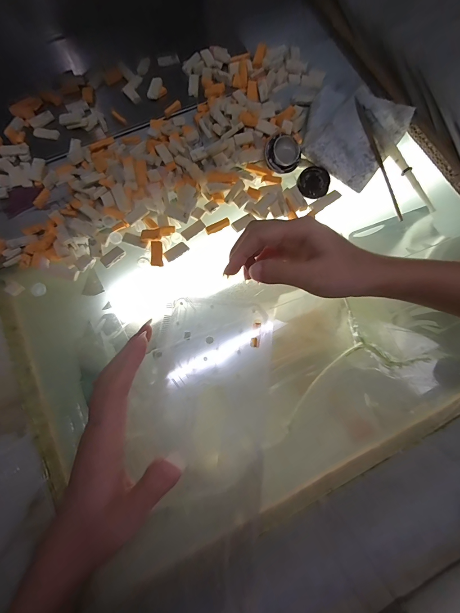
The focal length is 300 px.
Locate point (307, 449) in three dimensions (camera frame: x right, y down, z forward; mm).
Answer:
(61, 113, 234)

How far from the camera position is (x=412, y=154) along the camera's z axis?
0.320 meters

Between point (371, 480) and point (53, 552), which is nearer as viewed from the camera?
point (53, 552)

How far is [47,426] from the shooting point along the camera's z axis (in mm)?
239

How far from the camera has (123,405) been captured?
0.588 feet

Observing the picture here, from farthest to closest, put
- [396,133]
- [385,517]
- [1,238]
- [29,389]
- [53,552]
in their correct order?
[396,133] → [1,238] → [29,389] → [385,517] → [53,552]

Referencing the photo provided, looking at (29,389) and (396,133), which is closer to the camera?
(29,389)

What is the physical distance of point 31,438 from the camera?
23.4cm

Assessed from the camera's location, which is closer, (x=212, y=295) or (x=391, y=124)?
(x=212, y=295)

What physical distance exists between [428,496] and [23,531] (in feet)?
0.963

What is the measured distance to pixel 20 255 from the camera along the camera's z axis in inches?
10.79

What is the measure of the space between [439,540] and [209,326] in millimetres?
232

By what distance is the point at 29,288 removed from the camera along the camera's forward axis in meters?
0.268

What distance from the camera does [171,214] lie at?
0.915 ft

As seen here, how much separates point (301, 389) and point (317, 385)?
1.4 cm

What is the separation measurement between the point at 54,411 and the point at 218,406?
0.444 feet

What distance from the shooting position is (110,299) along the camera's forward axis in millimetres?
272

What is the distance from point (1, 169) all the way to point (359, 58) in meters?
0.403

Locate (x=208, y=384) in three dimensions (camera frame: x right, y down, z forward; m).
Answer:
(-0.018, 0.065, 0.245)

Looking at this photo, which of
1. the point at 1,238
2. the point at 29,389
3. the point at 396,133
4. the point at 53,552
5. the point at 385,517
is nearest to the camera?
the point at 53,552

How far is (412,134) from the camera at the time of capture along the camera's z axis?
0.311 metres

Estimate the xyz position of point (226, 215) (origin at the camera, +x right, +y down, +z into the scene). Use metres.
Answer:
(-0.003, -0.089, 0.289)

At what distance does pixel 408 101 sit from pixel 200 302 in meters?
0.301
